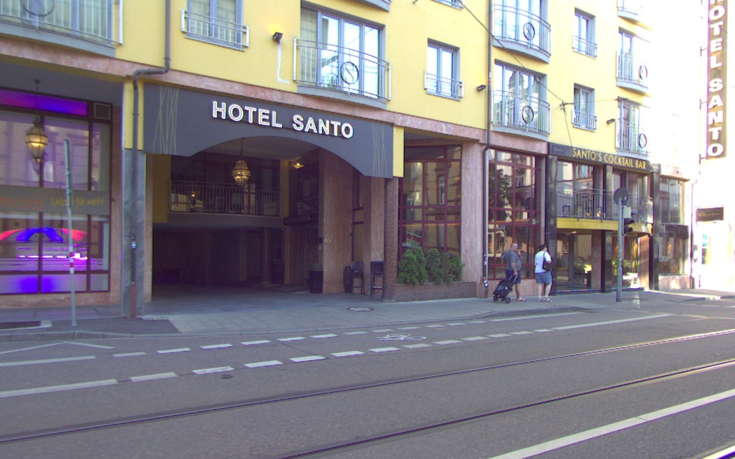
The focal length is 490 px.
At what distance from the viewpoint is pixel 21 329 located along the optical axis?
9.32 meters

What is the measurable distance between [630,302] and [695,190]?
430 inches

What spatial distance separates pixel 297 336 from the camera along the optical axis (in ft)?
31.9

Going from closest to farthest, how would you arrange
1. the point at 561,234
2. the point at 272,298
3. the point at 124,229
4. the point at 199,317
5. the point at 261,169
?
the point at 124,229 → the point at 199,317 → the point at 272,298 → the point at 261,169 → the point at 561,234

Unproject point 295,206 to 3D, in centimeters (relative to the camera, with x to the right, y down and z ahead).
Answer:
(-294, -91, 2007)

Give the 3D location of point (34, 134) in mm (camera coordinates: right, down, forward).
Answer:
(-7430, -2041, 10783)

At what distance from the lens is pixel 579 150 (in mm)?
18895

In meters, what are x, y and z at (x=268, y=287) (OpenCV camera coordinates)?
(-3.92, 2.23, 19.36)

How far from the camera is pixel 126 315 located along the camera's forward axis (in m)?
10.3

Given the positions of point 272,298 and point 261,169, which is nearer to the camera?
point 272,298

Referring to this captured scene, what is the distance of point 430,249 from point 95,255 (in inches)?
420

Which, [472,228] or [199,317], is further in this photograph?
[472,228]

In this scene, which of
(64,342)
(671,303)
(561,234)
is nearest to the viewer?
(64,342)

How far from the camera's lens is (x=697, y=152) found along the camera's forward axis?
979 inches

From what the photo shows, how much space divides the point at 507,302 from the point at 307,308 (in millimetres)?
6217

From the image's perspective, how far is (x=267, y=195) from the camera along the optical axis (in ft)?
64.5

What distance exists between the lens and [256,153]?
18.1 metres

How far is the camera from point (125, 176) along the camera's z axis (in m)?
10.4

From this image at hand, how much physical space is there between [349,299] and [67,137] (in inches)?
349

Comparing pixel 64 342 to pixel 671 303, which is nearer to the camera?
pixel 64 342

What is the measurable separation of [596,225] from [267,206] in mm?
12634

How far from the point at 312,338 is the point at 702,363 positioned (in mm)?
6447

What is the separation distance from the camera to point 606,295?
18.5 metres
